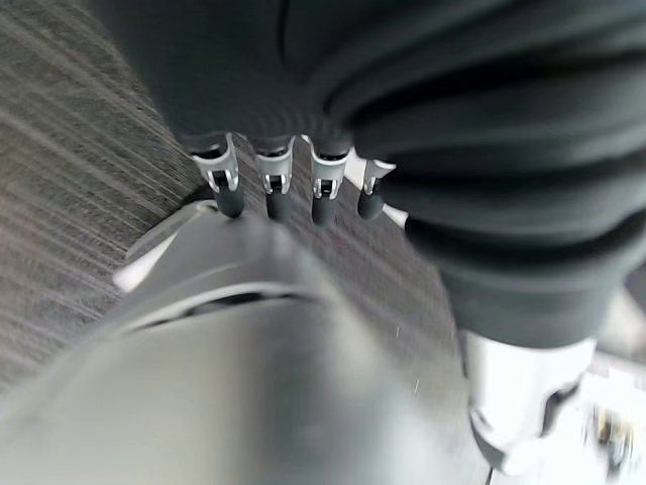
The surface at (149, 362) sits 9.4 centimeters from the camera.
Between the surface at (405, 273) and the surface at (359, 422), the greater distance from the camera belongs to the surface at (405, 273).
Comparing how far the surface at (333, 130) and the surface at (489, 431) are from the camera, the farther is the surface at (489, 431).
